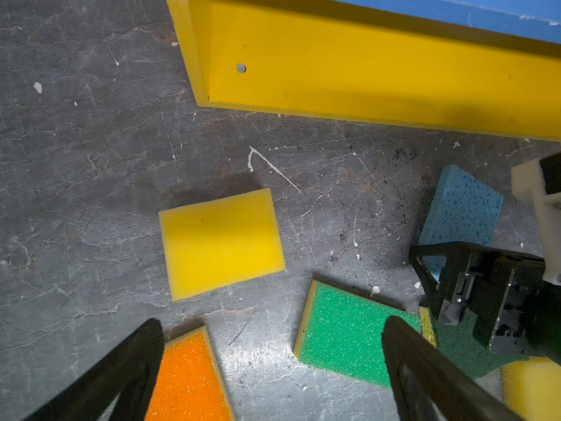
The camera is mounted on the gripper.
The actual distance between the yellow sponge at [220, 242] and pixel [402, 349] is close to 15.1 centimeters.
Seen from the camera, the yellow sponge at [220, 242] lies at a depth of 20.3 centimeters.
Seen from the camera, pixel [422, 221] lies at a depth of 27.8 centimeters.
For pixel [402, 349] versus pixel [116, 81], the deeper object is pixel [116, 81].
